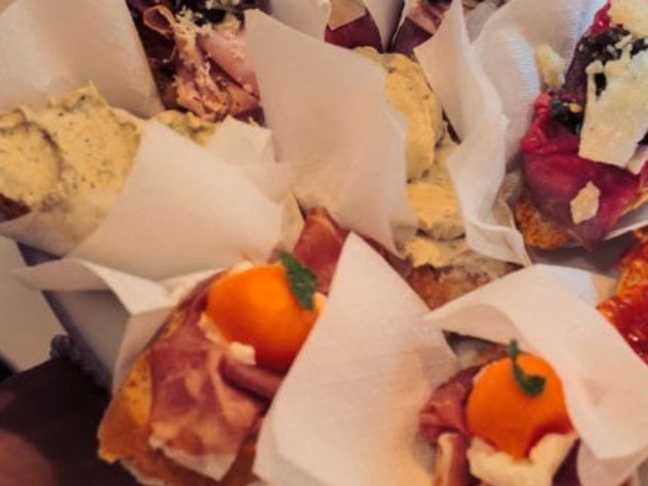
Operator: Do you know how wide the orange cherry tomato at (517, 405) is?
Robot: 0.030 metres
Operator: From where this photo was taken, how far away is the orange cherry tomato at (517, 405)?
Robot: 0.629 metres
